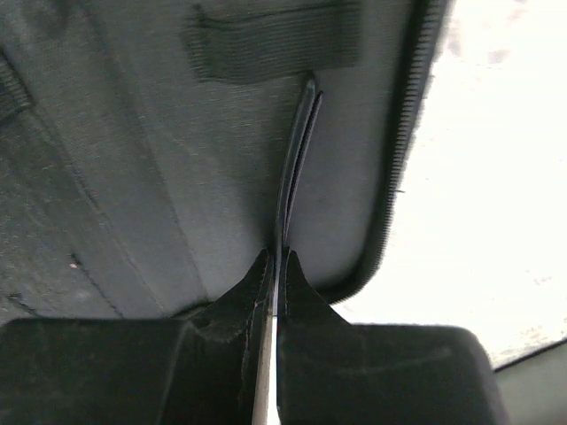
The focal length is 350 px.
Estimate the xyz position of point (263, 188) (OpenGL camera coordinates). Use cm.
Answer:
(-1.0, 0.8, -12.9)

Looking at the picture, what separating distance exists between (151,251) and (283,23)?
0.337ft

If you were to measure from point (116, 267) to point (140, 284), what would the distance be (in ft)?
0.047

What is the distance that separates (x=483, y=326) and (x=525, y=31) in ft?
0.706

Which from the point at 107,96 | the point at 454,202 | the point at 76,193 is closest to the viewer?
the point at 107,96

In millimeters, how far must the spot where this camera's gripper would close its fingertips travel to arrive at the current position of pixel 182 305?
62

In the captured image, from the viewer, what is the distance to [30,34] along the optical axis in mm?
87

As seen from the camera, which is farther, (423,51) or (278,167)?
(278,167)

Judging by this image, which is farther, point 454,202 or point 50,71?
point 454,202

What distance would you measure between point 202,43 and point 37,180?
0.076 meters

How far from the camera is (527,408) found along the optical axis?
28.1cm

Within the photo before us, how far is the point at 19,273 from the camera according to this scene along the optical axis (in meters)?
0.147

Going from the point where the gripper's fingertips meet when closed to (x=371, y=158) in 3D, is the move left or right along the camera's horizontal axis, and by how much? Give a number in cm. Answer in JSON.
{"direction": "right", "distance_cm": 3.5}

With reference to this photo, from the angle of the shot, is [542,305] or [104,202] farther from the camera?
[542,305]

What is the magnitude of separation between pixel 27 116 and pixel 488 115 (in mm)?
149

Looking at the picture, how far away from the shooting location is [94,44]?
91 mm

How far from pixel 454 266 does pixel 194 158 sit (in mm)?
150

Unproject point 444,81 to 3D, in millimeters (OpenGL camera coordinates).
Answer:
(49, 41, -111)

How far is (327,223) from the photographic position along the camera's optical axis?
5.74 inches

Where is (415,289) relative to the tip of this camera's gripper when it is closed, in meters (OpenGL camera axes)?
(0.079, -0.028, -0.053)

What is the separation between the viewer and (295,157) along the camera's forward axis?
0.120 meters

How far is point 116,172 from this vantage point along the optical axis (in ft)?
0.386

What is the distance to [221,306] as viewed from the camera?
8.3 centimetres

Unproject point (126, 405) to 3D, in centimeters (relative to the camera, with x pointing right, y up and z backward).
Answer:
(-1.4, -1.6, -2.9)

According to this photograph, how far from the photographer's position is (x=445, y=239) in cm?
17.1

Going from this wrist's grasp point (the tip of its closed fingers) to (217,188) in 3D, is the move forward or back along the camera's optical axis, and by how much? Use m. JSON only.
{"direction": "back", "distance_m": 0.023}

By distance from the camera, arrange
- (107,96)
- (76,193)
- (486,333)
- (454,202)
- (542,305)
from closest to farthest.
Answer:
1. (107,96)
2. (76,193)
3. (454,202)
4. (542,305)
5. (486,333)
